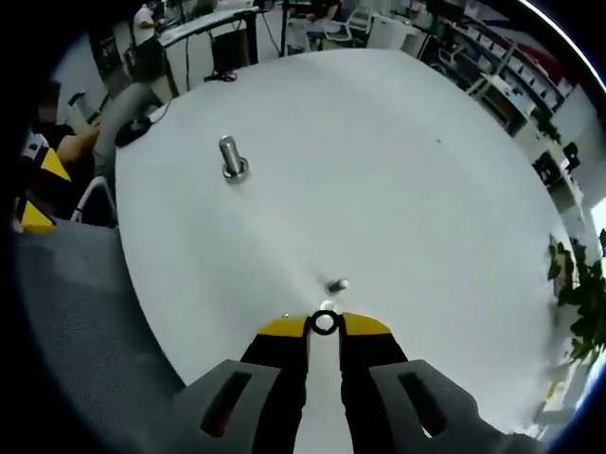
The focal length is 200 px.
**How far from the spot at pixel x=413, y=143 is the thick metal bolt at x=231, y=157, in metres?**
Approximately 0.306 m.

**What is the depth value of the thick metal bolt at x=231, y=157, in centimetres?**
21.2 cm or so.

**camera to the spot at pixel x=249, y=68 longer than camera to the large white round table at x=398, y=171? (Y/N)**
Y

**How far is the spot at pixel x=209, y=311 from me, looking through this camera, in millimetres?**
Its depth is about 184 mm.

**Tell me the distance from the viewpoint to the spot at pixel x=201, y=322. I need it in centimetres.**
I'd say 17.7 cm.

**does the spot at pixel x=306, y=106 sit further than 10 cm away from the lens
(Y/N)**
Y

